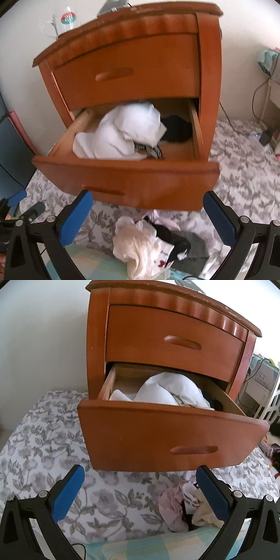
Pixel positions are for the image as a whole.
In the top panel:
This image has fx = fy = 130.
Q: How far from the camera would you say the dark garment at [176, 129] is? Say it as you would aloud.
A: Three hundred twenty-four millimetres.
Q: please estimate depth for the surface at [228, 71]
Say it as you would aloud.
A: Four hundred seventy-three millimetres.
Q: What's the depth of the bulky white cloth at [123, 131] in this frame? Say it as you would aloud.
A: Three hundred seventeen millimetres.
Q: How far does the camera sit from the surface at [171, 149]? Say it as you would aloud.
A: Three hundred five millimetres.
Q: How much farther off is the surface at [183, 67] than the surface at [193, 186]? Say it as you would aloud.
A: Seventy-seven millimetres.
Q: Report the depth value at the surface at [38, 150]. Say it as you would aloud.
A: One thousand four hundred forty-four millimetres.
